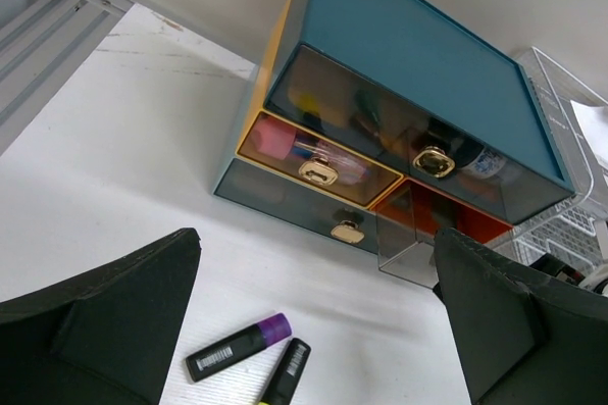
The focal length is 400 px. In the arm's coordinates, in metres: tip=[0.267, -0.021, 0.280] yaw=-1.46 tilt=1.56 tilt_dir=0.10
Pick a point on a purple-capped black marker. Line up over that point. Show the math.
Purple-capped black marker: at (261, 335)
Spot straight below the gripper: (162, 388)
Error right in the image ≈ 0.078 m
Error up in the image ≈ 0.054 m
Image right, in the arm's axes = (cos(yaw), sin(yaw)) = (cos(-1.46), sin(-1.46)) = (0.111, -0.994)
Image up, in the arm's axes = (-sin(yaw), cos(yaw)) = (0.994, 0.111)
Move = error right · image right + error up · image up = 0.078 · (0.111, -0.994) + 0.054 · (0.994, 0.111) = (0.062, -0.072) m
Goal = tip + move = (0.267, -0.021) + (0.062, -0.072) = (0.329, -0.093) m
Distance to move = √(0.062² + (-0.072)²) = 0.095 m
Lined up before the move (within 0.02 m)? 0.095 ≥ 0.02, so no
